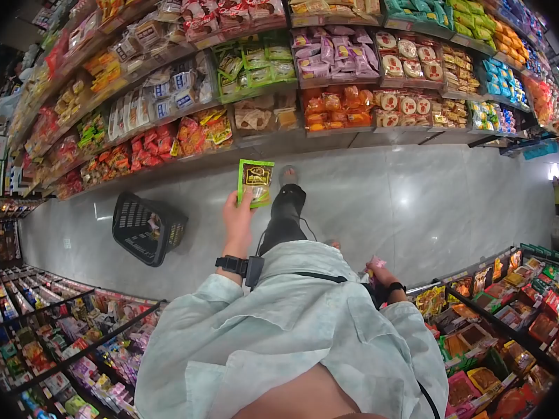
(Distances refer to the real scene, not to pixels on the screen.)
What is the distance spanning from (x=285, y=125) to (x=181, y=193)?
1.01m

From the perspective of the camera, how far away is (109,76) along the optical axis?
1.802 ft

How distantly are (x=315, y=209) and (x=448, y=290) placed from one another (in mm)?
1163

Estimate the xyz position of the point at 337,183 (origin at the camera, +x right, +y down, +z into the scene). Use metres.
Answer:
(0.392, -0.172, 1.400)

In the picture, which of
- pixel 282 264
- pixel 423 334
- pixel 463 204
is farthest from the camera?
pixel 463 204

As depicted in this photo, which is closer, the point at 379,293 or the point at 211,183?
the point at 379,293

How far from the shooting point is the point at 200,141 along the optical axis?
2.855 feet

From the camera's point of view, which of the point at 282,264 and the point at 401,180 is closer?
the point at 282,264

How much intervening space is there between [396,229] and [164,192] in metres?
1.75

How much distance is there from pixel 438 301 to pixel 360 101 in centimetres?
137.4

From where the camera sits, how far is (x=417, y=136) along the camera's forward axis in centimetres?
110.4

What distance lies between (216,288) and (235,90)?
0.65 m

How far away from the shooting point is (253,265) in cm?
45.6

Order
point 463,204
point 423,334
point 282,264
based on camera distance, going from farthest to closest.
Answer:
point 463,204, point 282,264, point 423,334

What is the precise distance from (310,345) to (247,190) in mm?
386

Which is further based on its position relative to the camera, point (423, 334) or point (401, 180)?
point (401, 180)

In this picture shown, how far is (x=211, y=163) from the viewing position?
4.233ft

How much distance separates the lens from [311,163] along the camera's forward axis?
1415 millimetres

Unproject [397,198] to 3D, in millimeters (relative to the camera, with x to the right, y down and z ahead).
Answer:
(819, -78, 1328)

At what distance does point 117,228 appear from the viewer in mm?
1250

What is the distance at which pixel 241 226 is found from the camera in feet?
1.58

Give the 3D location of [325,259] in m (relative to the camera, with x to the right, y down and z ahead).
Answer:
(0.124, 0.134, 0.559)

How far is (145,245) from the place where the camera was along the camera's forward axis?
1.37 m
